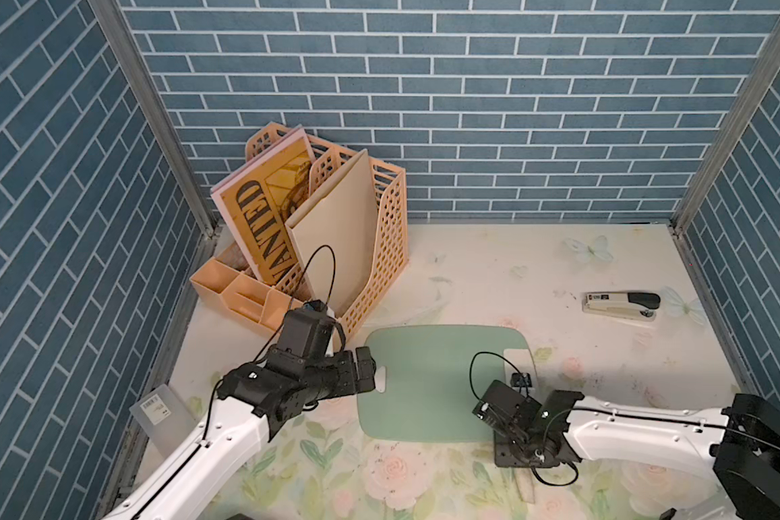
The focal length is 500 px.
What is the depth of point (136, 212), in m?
0.97
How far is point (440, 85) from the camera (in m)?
0.99
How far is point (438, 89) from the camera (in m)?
0.99
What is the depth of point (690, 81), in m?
0.99
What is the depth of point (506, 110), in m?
1.03
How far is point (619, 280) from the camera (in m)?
1.13
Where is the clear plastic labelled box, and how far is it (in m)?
(154, 413), 0.893 m
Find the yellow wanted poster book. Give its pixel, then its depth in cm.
(256, 199), 92.4 cm
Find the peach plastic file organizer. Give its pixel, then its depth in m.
(272, 133), 1.048 m
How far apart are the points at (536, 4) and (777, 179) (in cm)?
56.0
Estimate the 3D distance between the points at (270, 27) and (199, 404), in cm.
70.6
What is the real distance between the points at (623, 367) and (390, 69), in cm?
74.6
